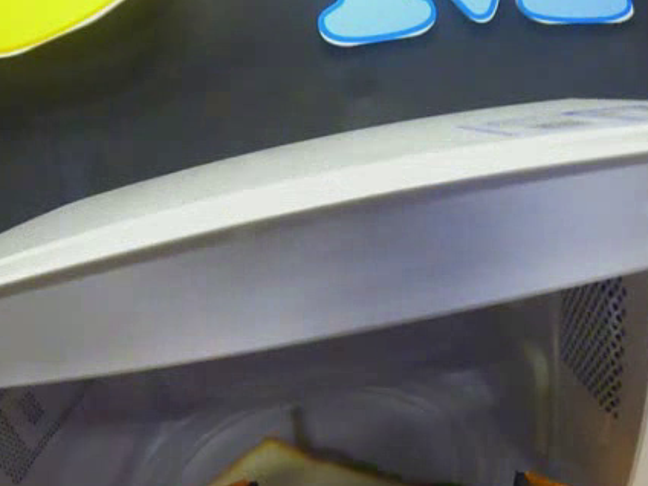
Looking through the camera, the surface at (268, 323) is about 90 mm away.
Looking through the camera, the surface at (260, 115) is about 434 mm away.
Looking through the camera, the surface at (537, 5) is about 408 mm away.
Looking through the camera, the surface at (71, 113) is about 434 mm away.
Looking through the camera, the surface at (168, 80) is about 428 mm away.
